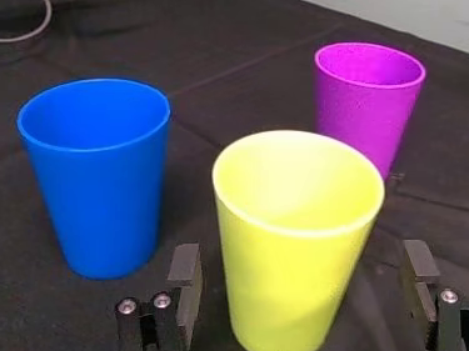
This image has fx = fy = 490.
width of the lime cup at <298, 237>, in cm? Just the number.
5.4

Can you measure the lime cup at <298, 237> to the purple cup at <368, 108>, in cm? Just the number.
12.5

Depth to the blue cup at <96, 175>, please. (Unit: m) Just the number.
0.197

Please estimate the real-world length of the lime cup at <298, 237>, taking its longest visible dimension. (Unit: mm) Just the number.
94

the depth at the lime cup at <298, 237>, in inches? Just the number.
6.1

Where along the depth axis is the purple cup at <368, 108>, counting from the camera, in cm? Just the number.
26.5

